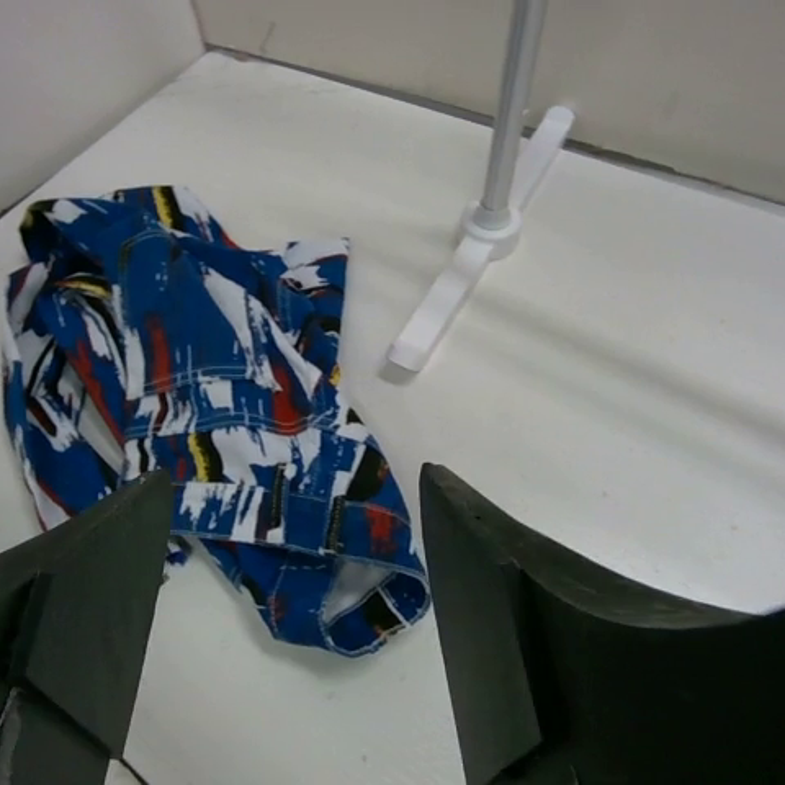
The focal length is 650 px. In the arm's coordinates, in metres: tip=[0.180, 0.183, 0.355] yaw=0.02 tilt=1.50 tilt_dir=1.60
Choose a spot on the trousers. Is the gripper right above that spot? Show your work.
Trousers: pixel (201, 376)
Spot straight below the gripper: (390, 724)
Gap right in the picture: about -0.123 m
Gap up in the picture: about 0.234 m
Picture right, in the arm's axes = (cos(yaw), sin(yaw)) = (cos(0.02), sin(0.02)) = (1.000, 0.020)
Picture up, in the arm's axes = (-sin(yaw), cos(yaw)) = (-0.020, 1.000)
Move = gap right * picture right + gap up * picture up = -0.123 * (1.000, 0.020) + 0.234 * (-0.020, 1.000) = (-0.128, 0.232) m
Goal = tip + move = (0.180, 0.183) + (-0.128, 0.232) = (0.052, 0.415) m
Length of the move = sqrt((-0.128)^2 + 0.232^2) = 0.265 m
Lined up (within 0.02 m)? 0.265 >= 0.02, so no
